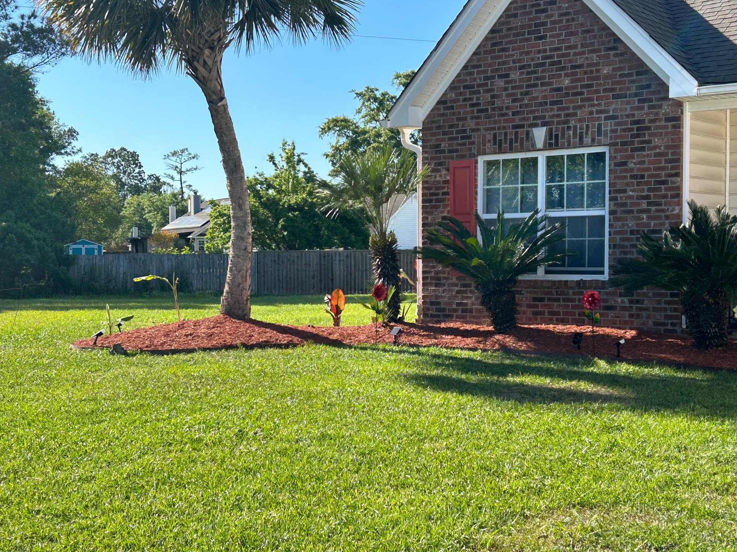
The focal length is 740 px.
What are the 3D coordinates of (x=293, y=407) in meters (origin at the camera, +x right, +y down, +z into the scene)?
(-0.65, 1.14, 6.46)

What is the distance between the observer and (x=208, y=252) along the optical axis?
3155cm

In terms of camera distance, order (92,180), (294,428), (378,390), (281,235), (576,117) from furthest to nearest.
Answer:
(92,180), (281,235), (576,117), (378,390), (294,428)

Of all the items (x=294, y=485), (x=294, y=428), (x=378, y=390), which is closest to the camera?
(x=294, y=485)

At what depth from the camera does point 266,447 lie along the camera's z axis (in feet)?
17.2

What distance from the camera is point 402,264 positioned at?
94.1 feet

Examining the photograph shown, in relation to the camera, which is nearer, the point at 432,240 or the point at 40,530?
the point at 40,530

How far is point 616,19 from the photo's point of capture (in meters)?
10.1

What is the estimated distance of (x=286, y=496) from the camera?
169 inches

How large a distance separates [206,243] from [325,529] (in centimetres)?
3143

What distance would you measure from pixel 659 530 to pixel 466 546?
100cm

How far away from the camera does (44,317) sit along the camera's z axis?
1627 cm

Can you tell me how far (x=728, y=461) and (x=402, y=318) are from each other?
24.3ft

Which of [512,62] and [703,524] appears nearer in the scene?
[703,524]

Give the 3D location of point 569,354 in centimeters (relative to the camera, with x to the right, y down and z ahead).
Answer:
(247, 97, 919)

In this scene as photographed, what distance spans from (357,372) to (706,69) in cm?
623

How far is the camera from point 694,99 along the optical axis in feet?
32.0

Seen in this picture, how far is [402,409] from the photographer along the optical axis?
6.40m

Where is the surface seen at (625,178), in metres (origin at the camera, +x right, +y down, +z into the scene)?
(3.51, -1.34, 10.22)

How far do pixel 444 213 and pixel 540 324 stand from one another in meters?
2.27

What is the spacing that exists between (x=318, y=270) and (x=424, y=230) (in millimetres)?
15207

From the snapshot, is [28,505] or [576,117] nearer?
[28,505]

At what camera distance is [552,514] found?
4033 mm
